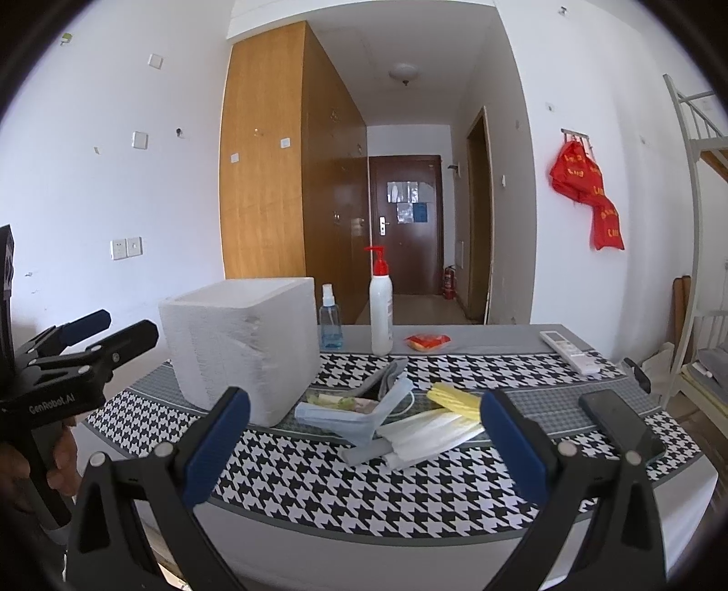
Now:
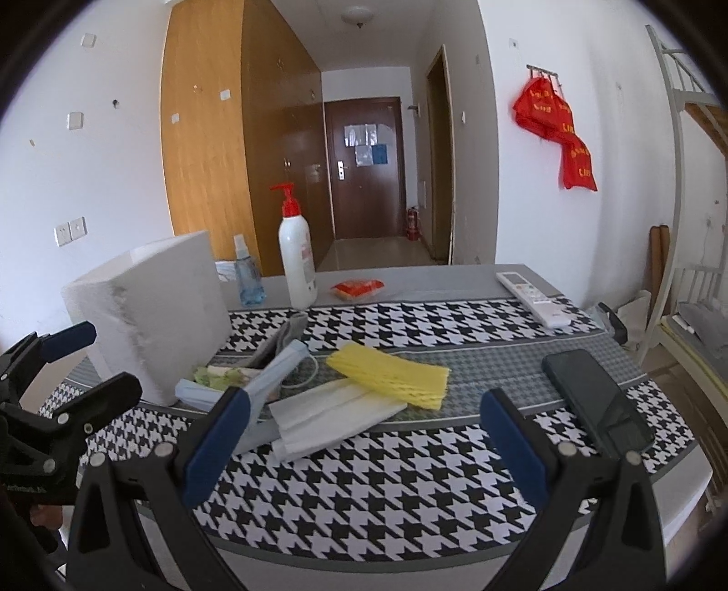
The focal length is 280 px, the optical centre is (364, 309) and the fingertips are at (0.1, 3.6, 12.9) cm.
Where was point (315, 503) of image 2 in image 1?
[425, 498]
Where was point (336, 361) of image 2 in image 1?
[436, 395]
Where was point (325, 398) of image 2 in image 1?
[426, 422]
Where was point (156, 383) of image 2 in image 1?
[267, 405]
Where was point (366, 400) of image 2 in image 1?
[458, 424]
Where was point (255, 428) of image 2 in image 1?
[370, 444]
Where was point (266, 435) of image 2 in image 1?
[378, 450]
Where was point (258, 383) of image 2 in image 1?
[382, 408]
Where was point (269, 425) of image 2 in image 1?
[381, 442]
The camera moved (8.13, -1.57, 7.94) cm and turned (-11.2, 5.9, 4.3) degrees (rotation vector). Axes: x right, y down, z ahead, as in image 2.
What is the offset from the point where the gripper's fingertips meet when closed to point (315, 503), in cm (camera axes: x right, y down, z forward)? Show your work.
In image 1: (425, 498)
Lens distortion: too large to triangulate
Depth ≈ 16.7 cm
Right of the camera ≈ -3.6 cm
Down from the camera ≈ 14.2 cm
Offset = (right, down, depth) − fingertips = (-3.6, 14.2, 16.7) − (0.1, 3.6, 12.9) = (-3.7, 10.6, 3.8) cm
If I closed now, would that point be between the fingertips? no
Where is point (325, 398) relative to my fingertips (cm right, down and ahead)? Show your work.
In image 1: (426, 422)
Lens distortion: too large to triangulate
Depth ≈ 24.8 cm
Right of the camera ≈ -3.6 cm
Down from the camera ≈ 8.2 cm
Offset = (right, down, depth) − fingertips = (-3.6, 8.2, 24.8) − (0.1, 3.6, 12.9) = (-3.7, 4.6, 11.9) cm
If I closed now, would that point be between the fingertips? no
